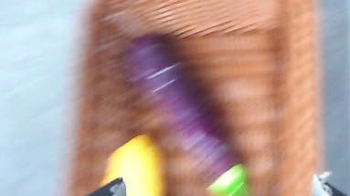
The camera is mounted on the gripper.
For the basket at (201,73), what's the left/right correction for the gripper in mm? Roughly is fine.
From here, 22 millimetres left.

In this picture, how far from the camera is the basket at (201,73) in mm? Roughly is fine.
Looks like 363 millimetres.

